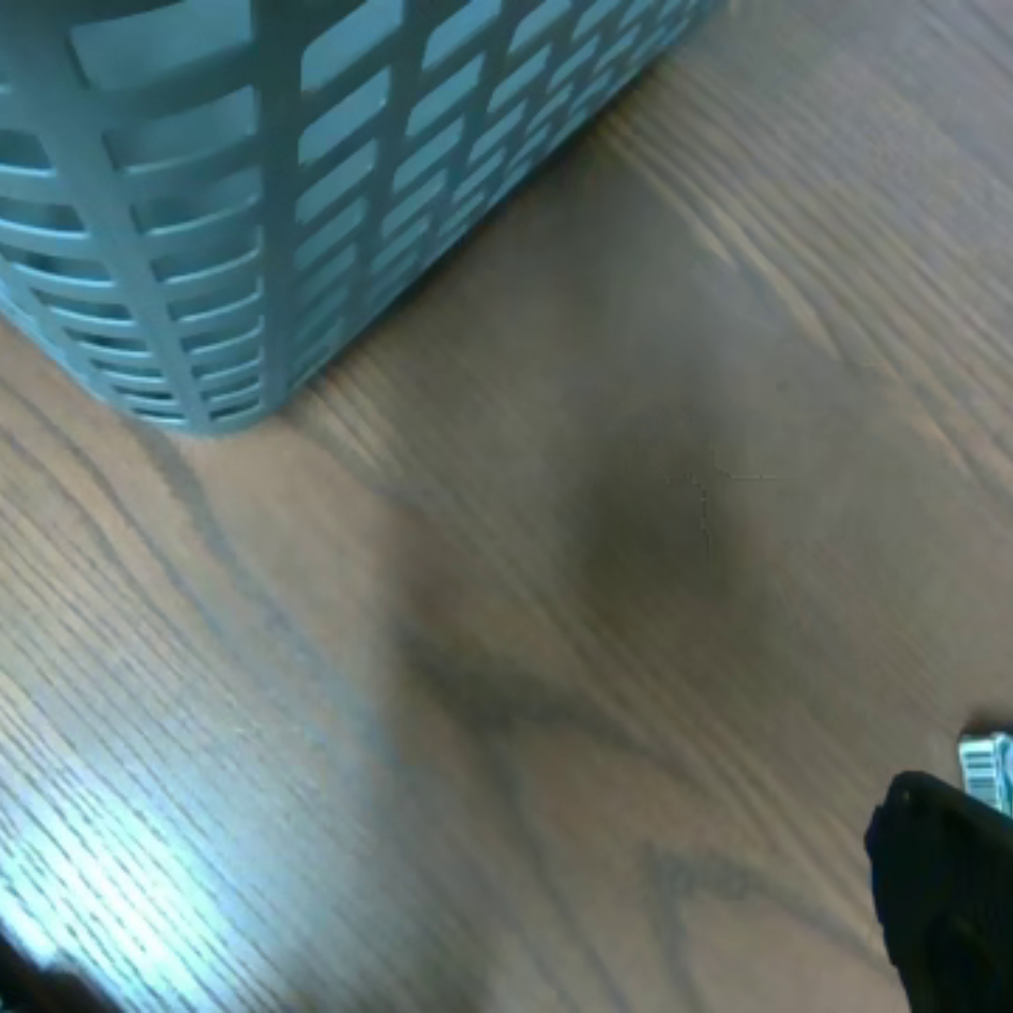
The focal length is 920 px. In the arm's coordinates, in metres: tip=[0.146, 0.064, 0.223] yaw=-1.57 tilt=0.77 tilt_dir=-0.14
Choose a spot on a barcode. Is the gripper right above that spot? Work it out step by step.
Barcode: pixel (975, 749)
Where the gripper would land: (329, 807)
Error right in the image ~ 0.238 m
Error up in the image ~ 0.020 m
Image right, in the arm's axes = (cos(yaw), sin(yaw)) = (cos(-1.57), sin(-1.57)) = (0.001, -1.000)
Image up, in the arm's axes = (-sin(yaw), cos(yaw)) = (1.000, 0.001)
Move = error right * image right + error up * image up = 0.238 * (0.001, -1.000) + 0.020 * (1.000, 0.001) = (0.020, -0.238) m
Goal = tip + move = (0.146, 0.064) + (0.020, -0.238) = (0.166, -0.174) m
Distance to move = sqrt(0.020**2 + (-0.238)**2) = 0.239 m
Lined up (within 0.02 m)? 0.239 >= 0.02, so no
